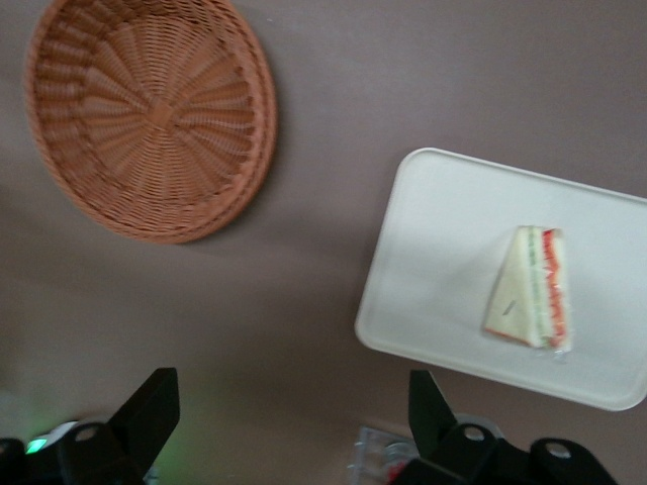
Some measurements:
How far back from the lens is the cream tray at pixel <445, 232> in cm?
47.7
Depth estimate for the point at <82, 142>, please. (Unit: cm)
48.3
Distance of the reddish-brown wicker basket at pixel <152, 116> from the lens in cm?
47.0
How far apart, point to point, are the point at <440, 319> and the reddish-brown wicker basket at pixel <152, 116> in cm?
43.8
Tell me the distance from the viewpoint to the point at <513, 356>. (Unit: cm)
50.8
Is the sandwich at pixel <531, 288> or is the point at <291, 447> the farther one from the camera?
point at <291, 447>
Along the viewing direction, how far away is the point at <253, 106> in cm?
44.8
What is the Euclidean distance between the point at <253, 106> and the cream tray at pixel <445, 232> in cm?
27.2
